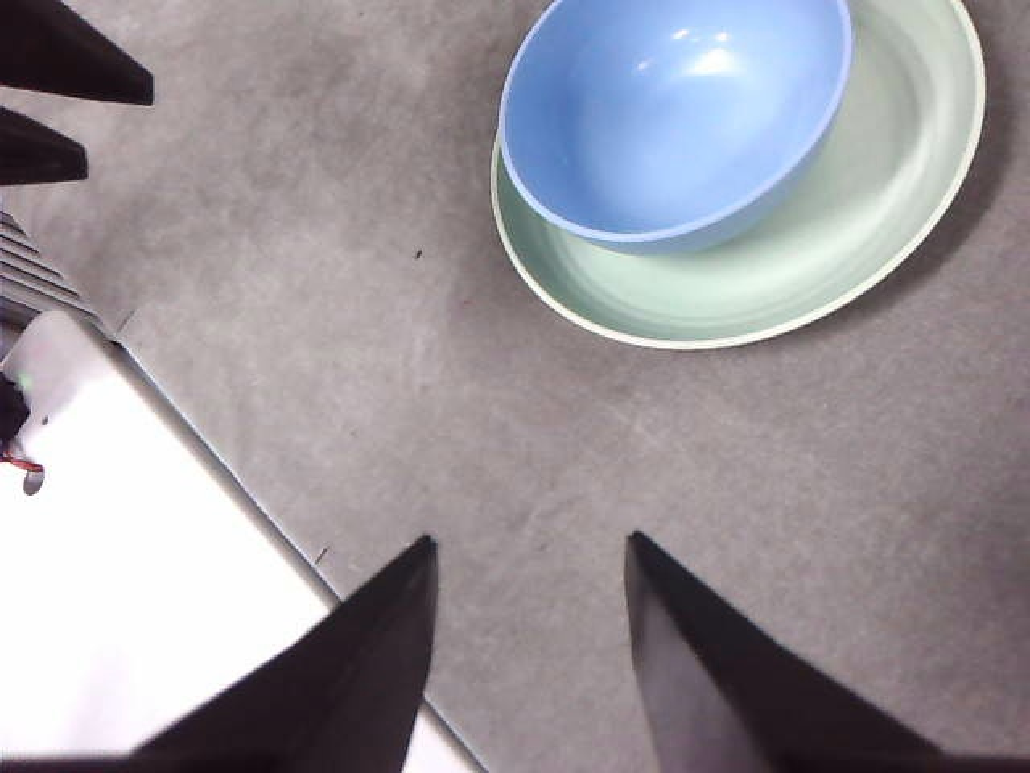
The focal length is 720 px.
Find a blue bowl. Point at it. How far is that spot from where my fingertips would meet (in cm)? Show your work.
Where the fingertips would meet: at (533, 558), depth ≈ 12.3 cm
Blue bowl: at (663, 121), depth ≈ 33.4 cm
Ahead = object depth − fingertip depth = 33.4 − 12.3 = 21.1 cm
Right of the fingertips ≈ 6.1 cm
Down from the fingertips ≈ -15.0 cm
Straight-line distance = √(ahead² + right² + down²) = √(21.1² + 6.1² + (-15.0)²) = 26.6 cm
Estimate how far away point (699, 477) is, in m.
0.288
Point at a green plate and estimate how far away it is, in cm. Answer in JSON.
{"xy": [889, 173], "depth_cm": 28.7}
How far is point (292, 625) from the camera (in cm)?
34.3
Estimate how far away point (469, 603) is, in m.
0.313
